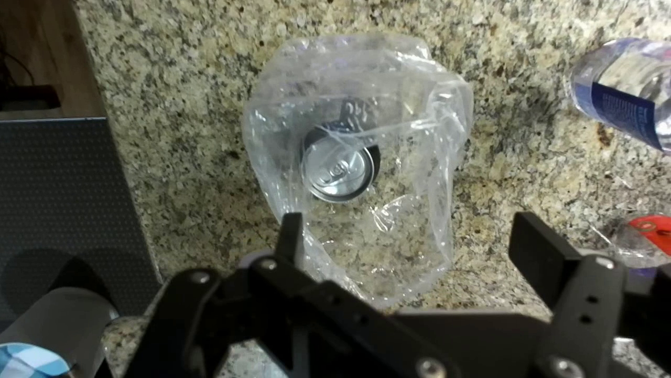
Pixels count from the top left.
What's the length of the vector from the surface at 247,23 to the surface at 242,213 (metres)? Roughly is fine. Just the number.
0.20
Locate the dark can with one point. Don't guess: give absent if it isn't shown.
335,168
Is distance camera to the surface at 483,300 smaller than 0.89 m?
Yes
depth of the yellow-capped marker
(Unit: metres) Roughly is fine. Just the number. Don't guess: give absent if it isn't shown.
absent
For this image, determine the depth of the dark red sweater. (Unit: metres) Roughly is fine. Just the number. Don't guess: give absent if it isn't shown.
absent
